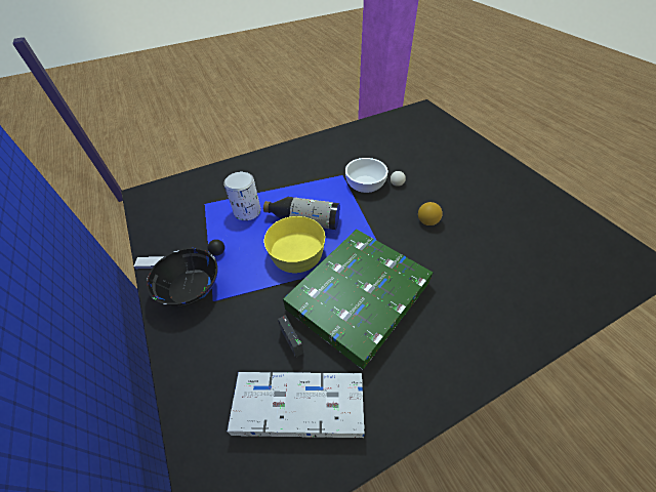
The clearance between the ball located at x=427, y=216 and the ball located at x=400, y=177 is 0.114m.
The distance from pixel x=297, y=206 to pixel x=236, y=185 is 0.158m.
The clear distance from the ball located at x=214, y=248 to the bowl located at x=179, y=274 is 0.027m.
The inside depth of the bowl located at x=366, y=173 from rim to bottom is 0.047m.
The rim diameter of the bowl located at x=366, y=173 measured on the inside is 0.109m.
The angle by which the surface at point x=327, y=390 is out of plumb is 90°.
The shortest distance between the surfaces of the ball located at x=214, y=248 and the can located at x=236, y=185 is 0.093m.
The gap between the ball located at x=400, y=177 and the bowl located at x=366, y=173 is 0.014m.
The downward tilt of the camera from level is 50°.
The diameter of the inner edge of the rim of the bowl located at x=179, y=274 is 0.141m.
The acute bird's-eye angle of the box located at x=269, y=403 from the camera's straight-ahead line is 87°.
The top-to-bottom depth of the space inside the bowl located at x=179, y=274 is 0.046m.
